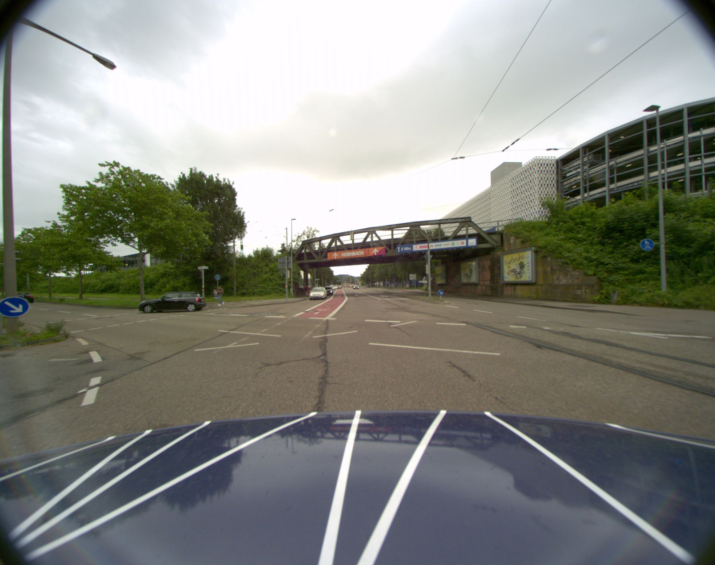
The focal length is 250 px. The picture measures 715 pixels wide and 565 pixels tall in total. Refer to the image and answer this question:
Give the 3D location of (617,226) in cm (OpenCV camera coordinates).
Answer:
(1690, -384, 1643)

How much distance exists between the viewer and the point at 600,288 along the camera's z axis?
49.8ft

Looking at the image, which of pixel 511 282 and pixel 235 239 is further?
pixel 235 239

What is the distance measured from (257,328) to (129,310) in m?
18.1

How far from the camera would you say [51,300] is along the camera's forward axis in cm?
3521

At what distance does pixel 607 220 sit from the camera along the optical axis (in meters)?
17.4

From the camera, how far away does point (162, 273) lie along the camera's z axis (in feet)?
158

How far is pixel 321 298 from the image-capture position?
28.2 m

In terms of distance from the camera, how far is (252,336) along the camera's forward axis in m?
8.58

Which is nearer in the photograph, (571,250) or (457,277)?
(571,250)

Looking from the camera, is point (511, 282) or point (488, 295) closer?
point (511, 282)

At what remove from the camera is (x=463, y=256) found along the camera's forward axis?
31099mm

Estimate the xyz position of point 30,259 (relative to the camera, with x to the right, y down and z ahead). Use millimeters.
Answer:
(-48644, -3830, 37233)

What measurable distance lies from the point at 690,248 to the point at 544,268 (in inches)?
267

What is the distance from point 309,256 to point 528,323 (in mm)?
33364

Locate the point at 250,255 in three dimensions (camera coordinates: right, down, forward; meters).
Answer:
(-16.96, -4.72, 39.38)

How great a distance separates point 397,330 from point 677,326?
10.1m

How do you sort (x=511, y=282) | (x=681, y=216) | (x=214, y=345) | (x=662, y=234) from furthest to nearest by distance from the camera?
(x=511, y=282) > (x=681, y=216) > (x=662, y=234) > (x=214, y=345)

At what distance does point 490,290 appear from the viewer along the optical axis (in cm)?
2595

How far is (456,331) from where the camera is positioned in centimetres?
872

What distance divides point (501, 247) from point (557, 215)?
502cm

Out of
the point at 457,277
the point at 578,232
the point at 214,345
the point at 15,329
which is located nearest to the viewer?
the point at 214,345

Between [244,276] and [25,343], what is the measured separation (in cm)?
2628
